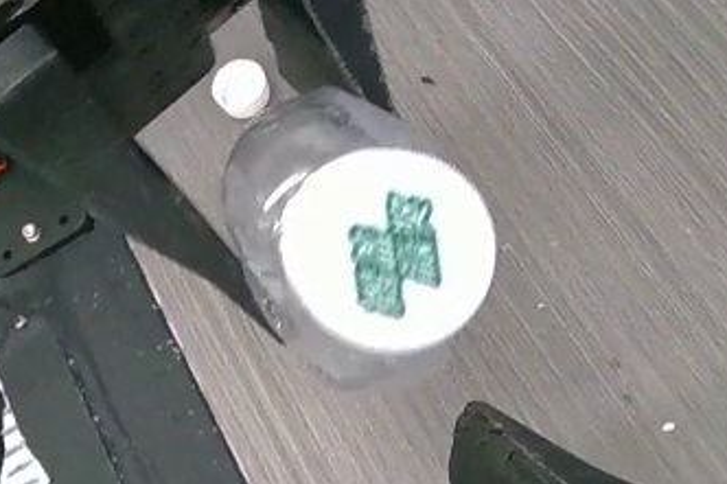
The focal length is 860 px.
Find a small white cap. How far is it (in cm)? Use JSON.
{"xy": [241, 93], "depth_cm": 48.0}
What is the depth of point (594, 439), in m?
0.401
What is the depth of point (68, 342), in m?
0.485
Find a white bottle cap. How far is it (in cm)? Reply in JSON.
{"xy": [388, 242], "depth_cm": 12.2}
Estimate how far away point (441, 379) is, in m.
0.427
